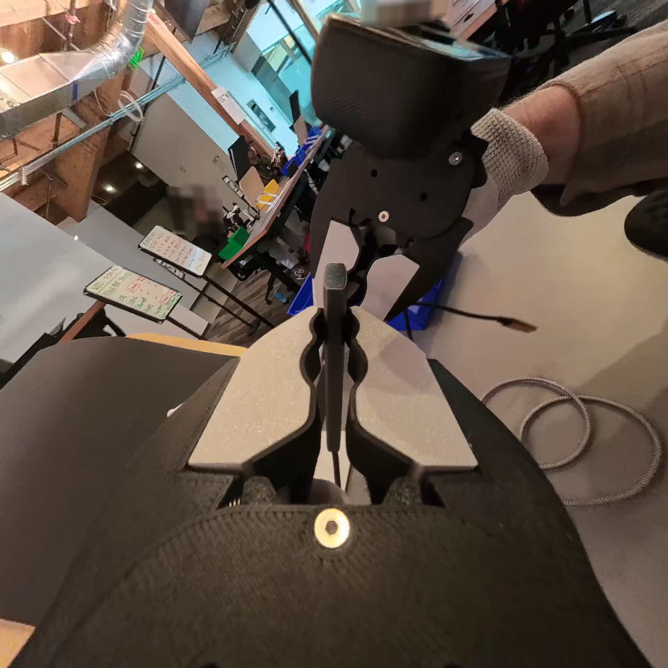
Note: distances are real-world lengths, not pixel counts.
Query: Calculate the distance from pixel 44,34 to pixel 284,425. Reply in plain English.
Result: That's roughly 570.9 cm.
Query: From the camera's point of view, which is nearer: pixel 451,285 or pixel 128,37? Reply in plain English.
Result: Pixel 451,285 is nearer the lens.
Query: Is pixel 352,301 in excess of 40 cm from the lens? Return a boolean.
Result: false
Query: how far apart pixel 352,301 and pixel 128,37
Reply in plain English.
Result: About 484.2 cm, straight-line.
